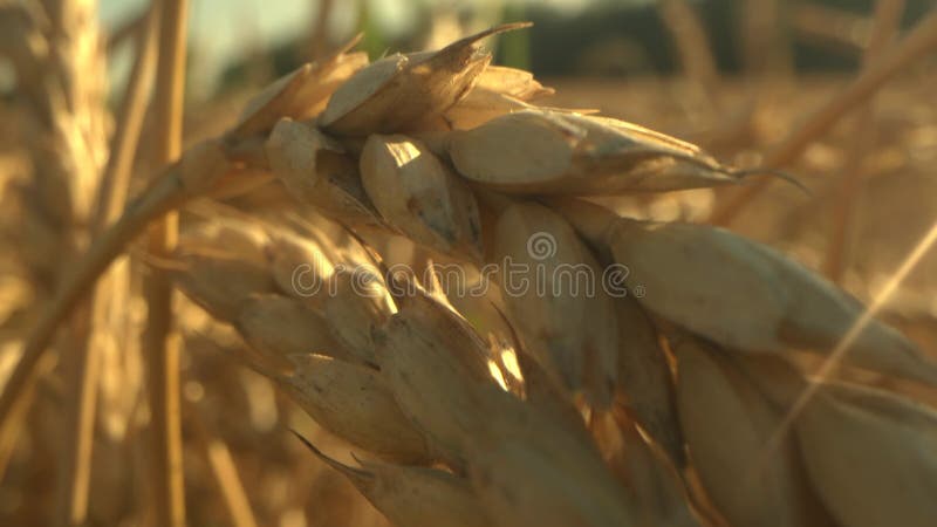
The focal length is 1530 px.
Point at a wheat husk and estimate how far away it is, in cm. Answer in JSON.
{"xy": [578, 156], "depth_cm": 5.9}
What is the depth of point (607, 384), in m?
0.056
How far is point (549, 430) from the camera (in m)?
0.058
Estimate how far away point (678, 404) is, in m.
0.057
